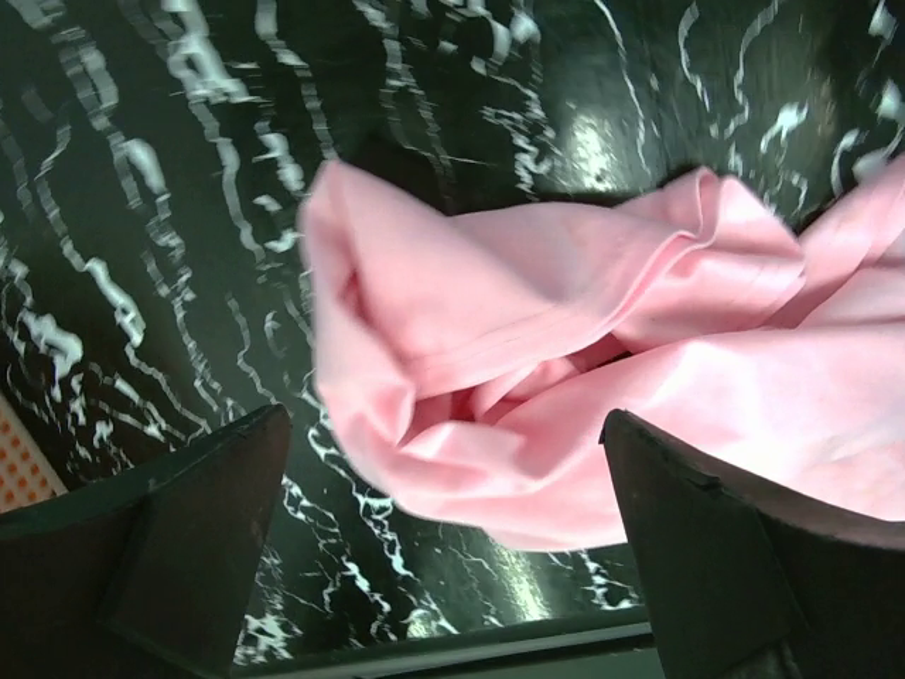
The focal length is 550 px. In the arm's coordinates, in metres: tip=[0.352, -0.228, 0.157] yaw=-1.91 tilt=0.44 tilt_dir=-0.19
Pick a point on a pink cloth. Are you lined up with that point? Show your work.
Pink cloth: at (473, 333)
Spot straight below the gripper: (465, 298)
Offset right in the picture ≈ 0.003 m
Offset up in the picture ≈ -0.015 m
Picture right, in the arm's axes = (cos(yaw), sin(yaw)) = (cos(-1.91), sin(-1.91)) = (-0.333, -0.943)
Picture up, in the arm's axes = (-sin(yaw), cos(yaw)) = (0.943, -0.333)
Move = offset right × picture right + offset up × picture up = 0.003 × (-0.333, -0.943) + (-0.015) × (0.943, -0.333) = (-0.015, 0.002) m
New position = tip + move = (0.352, -0.228) + (-0.015, 0.002) = (0.337, -0.226) m
Distance to move = √((-0.015)² + 0.002²) = 0.015 m
Lined up (within 0.02 m)? 0.015 < 0.02, so yes
